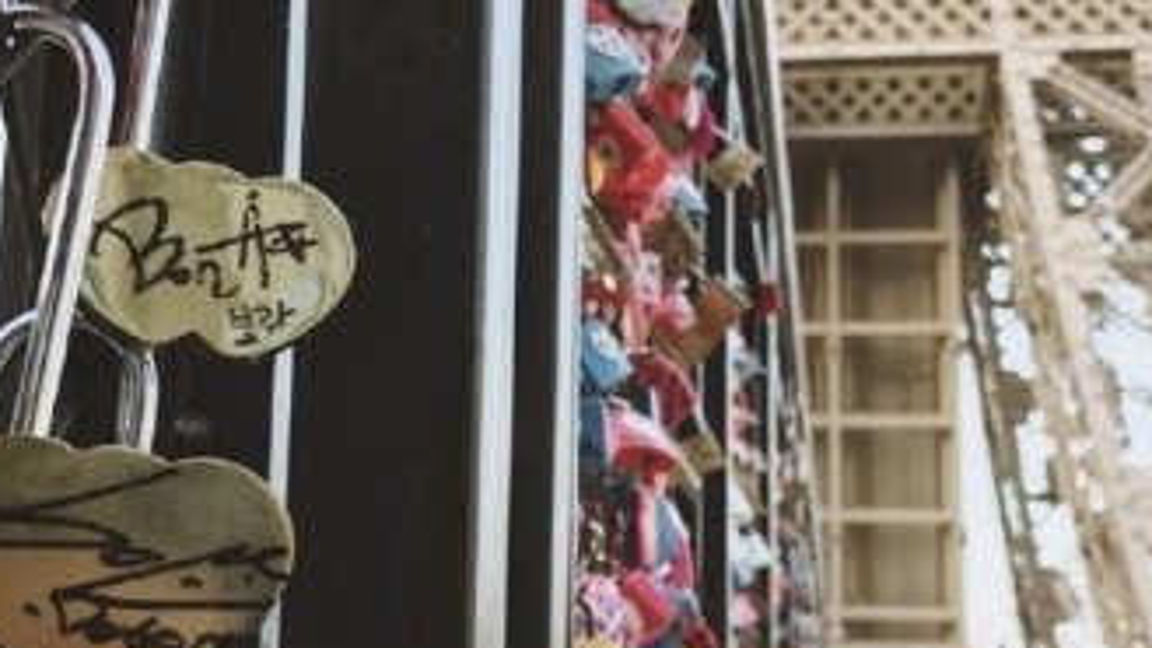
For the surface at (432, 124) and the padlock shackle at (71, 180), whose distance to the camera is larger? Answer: The surface at (432, 124)
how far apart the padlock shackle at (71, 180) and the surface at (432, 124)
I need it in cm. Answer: About 16.7 cm
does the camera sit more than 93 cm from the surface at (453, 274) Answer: No
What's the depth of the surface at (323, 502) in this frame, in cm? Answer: About 69.6 cm
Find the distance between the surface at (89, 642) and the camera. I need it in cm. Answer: About 52.7 cm
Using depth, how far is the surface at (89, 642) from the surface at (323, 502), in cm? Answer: About 17.0 cm
